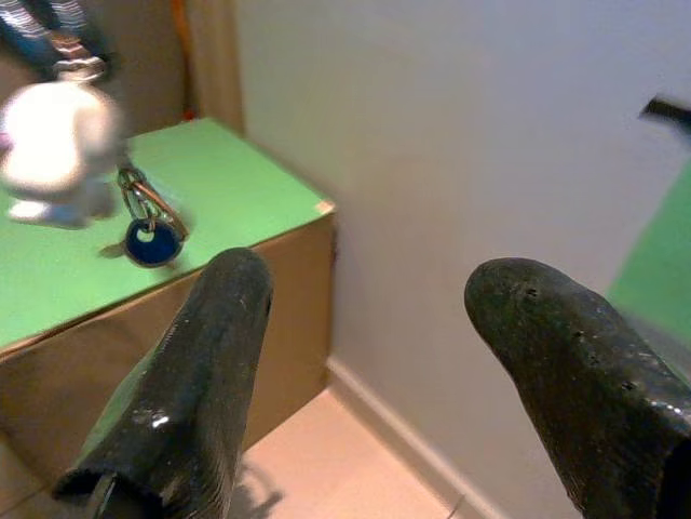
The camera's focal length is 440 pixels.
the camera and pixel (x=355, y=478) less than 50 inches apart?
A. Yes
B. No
A. Yes
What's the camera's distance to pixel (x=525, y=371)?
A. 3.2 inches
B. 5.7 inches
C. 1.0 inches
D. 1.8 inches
A. 3.2 inches
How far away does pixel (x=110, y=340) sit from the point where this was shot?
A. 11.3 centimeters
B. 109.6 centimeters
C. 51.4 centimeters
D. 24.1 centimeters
C. 51.4 centimeters
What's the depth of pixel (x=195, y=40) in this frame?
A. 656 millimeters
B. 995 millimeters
B. 995 millimeters
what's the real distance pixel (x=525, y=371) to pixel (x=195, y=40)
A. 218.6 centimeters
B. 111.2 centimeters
B. 111.2 centimeters
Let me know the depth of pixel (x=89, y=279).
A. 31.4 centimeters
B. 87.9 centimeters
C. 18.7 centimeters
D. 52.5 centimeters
D. 52.5 centimeters
